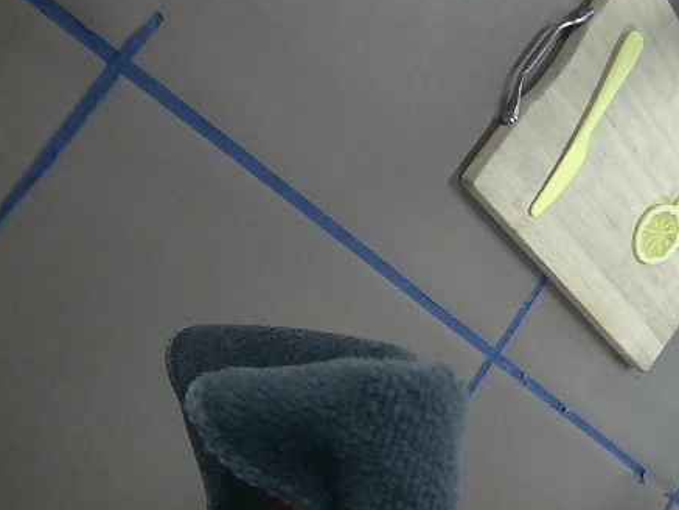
distance camera pixel x=311, y=120
I need it in cm. About 49.5 centimeters
how far is pixel x=163, y=244 from pixel x=156, y=289 in real life
I need it in cm. About 3.1 centimeters
I need to know: is pixel x=163, y=244 over 40 centimeters from the camera? Yes or no? Yes
